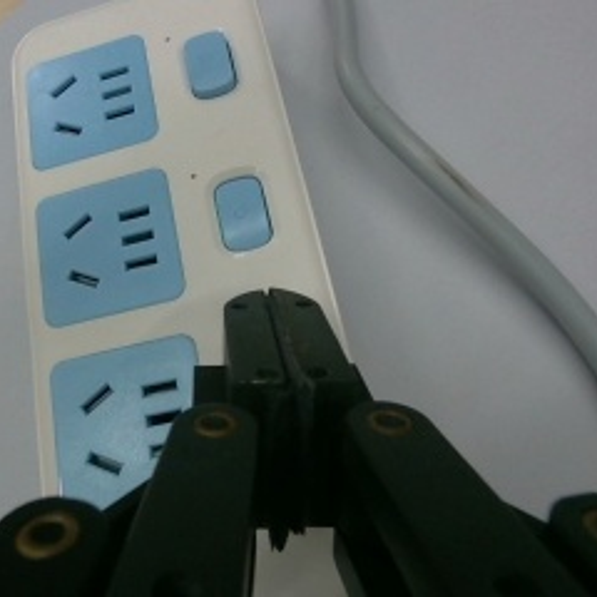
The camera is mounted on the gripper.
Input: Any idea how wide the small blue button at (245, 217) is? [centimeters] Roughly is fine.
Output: Close to 1 cm.
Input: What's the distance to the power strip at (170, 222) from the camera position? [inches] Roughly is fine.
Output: The power strip at (170, 222) sits about 5 in away.
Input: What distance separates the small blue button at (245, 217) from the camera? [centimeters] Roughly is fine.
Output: 12 cm from the camera.
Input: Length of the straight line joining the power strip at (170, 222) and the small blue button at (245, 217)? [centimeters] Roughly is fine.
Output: About 2 cm apart.
